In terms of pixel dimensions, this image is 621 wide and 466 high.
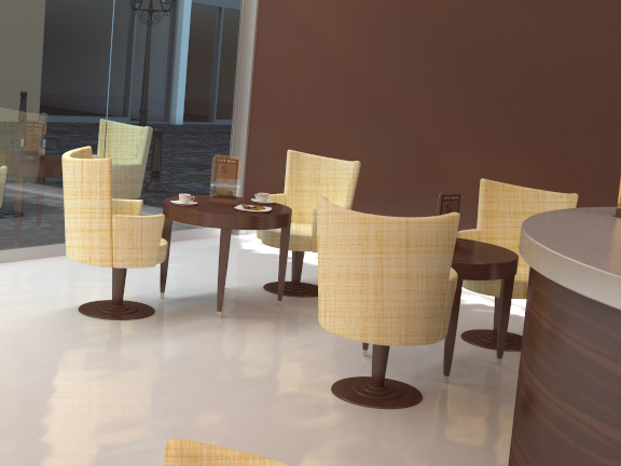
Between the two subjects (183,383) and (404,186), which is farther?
(404,186)

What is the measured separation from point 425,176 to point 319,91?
136 cm

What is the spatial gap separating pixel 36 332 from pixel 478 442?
2659mm

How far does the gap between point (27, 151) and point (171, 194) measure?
1600 mm

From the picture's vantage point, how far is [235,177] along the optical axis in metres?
6.56

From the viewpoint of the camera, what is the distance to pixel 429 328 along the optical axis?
4.70 m

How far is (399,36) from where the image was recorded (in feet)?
26.3

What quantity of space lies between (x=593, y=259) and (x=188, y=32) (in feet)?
19.6

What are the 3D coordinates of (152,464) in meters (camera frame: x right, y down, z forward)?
(-0.63, 0.93, 3.96)

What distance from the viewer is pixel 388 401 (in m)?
4.89

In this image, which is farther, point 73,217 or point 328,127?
point 328,127

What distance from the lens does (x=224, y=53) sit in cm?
884

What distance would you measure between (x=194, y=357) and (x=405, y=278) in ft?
4.76

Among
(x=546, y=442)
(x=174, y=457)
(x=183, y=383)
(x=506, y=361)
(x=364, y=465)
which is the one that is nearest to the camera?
(x=174, y=457)

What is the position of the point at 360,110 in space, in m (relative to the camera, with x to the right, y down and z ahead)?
(0.44, -1.08, 8.35)

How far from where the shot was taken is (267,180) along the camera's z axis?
9064 mm

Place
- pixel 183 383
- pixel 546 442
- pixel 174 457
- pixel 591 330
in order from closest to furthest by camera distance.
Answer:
pixel 174 457
pixel 591 330
pixel 546 442
pixel 183 383

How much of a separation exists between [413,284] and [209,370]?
129 centimetres

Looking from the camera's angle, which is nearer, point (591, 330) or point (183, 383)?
point (591, 330)

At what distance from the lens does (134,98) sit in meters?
8.07

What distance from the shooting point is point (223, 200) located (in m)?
6.59

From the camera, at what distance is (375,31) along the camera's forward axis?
818cm

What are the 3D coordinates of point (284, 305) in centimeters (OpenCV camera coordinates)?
(-18, 50, 672)
